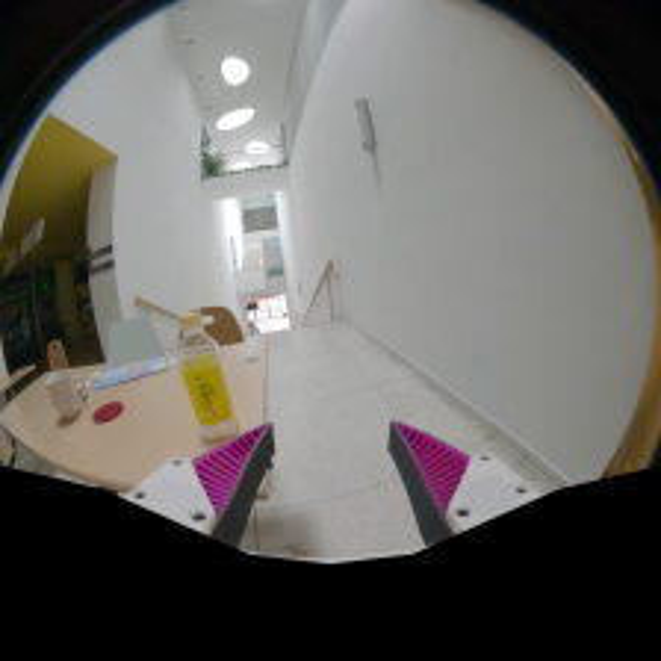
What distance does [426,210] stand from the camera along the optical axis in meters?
1.487

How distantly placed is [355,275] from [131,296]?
373.9 centimetres

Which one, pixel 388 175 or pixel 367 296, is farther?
pixel 367 296

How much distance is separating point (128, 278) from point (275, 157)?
4.975 m

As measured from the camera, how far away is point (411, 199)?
161.4 centimetres

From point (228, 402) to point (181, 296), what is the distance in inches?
227.77

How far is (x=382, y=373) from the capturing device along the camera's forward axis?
2.229 m

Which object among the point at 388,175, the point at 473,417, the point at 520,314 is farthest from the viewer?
the point at 388,175

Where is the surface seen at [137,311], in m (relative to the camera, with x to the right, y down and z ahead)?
(-3.408, -0.325, 3.586)

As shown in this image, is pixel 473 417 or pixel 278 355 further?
pixel 278 355

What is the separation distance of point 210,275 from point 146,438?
680.0cm

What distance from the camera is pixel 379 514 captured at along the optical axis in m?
0.888

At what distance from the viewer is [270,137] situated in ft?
18.091

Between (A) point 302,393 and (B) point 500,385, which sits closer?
(B) point 500,385

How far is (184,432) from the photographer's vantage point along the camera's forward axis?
324 mm

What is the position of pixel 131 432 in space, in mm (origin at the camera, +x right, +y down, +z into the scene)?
(-336, 173, 306)

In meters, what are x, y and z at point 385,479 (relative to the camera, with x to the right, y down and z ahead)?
(0.266, 0.735, 1.097)

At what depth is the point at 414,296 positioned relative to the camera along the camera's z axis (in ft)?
6.207

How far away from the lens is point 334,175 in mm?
2946

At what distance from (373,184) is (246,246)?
520.8 cm

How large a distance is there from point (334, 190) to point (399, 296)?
189.4cm

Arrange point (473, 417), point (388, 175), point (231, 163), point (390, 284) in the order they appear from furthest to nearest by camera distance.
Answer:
point (231, 163), point (390, 284), point (388, 175), point (473, 417)

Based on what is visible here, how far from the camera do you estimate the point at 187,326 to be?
306 mm
